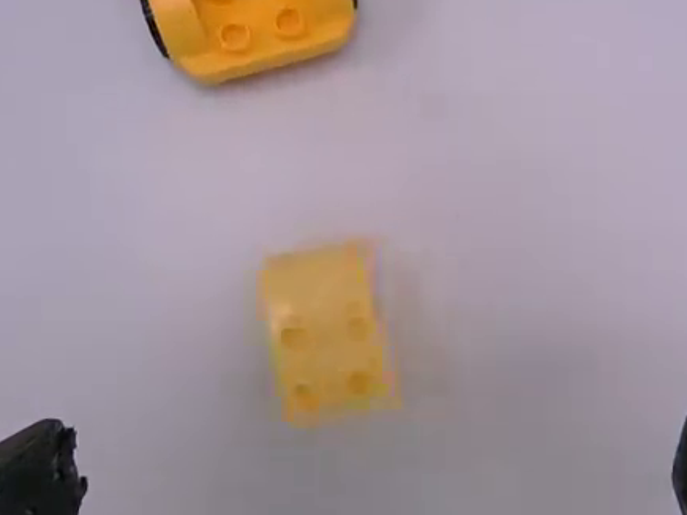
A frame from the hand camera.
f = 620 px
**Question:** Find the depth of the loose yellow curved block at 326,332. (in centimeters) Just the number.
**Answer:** 17.2

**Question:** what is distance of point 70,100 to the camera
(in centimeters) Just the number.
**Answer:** 19.6

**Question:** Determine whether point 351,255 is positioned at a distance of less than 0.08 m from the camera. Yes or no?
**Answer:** no

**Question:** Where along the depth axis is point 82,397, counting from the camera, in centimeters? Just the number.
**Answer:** 19.5

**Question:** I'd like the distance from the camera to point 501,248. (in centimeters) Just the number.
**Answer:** 19.6

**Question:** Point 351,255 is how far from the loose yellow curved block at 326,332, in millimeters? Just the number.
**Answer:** 25

